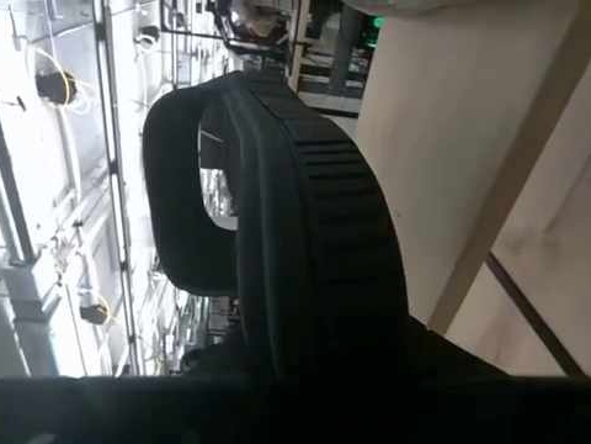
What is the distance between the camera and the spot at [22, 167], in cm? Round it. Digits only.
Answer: 333
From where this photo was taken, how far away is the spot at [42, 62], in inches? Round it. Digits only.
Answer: 135
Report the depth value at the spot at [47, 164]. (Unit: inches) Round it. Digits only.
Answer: 143
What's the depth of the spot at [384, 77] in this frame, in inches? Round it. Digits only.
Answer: 11
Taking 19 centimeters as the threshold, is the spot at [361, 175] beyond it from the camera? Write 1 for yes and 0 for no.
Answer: 0
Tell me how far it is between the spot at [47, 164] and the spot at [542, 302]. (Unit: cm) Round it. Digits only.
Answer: 420
